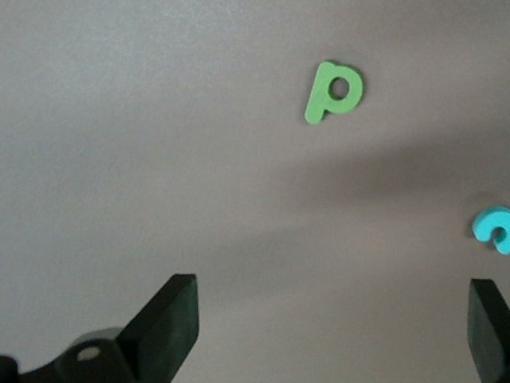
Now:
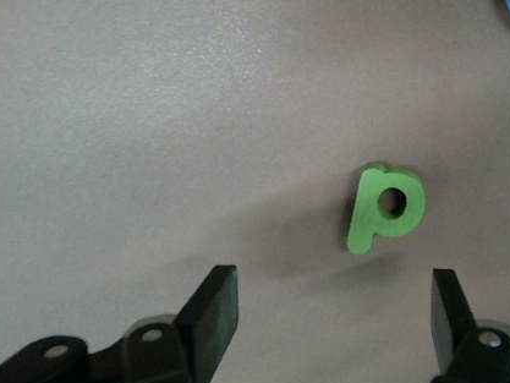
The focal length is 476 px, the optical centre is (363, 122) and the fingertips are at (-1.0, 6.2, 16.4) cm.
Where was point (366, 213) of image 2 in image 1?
[319, 94]
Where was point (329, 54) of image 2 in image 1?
out of view
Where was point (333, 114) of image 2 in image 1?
[302, 22]
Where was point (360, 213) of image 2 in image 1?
[315, 94]
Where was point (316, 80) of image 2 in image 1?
out of view
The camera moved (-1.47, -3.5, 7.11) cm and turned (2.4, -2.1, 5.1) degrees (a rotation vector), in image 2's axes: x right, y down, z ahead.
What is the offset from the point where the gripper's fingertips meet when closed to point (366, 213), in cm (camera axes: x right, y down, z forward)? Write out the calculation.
In image 1: (319, 94)
Lens distortion: small
Without the rotation = (319, 94) rotated by (-2.4, 2.1, -5.1) degrees = (335, 117)
Disparity in y = 117 - 213 = -96 px
Pixels from centre = 117 - 122 = -5 px
Depth = (focal length * move down - pixels from centre * move ahead) / disparity = (476 * (-3.5) - (-5) * 7.11) / (-96) = (-1666 - (-35.55)) / (-96) = -1630.45 / (-96) = 17.0 cm
Right of the camera = (x - centre x) * depth / focal length = (366 - 363) * 17.0 / 476 = 0.1 cm
Down from the camera = (y - centre y) * depth / focal length = (213 - 122) * 17.0 / 476 = 3.2 cm
Offset = (right, down, depth) - fingertips = (0.1, 3.2, 17.0) - (-1.0, 6.2, 16.4) = (1.1, -3.0, 0.6) cm
Would the fingertips close on that exact spot? no
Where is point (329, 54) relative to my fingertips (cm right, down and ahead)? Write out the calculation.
In image 1: out of view, so can't triangulate
Depth ≈ 16.5 cm
Right of the camera = (x - centre x) * depth / focal length = (329 - 363) * 16.5 / 476 = -1.2 cm
Down from the camera = (y - centre y) * depth / focal length = (54 - 122) * 16.5 / 476 = -2.4 cm
Offset = (right, down, depth) - fingertips = (-1.2, -2.4, 16.5) - (-1.0, 6.2, 16.4) = (-0.2, -8.6, 0.1) cm
Would the fingertips close on that exact spot? no
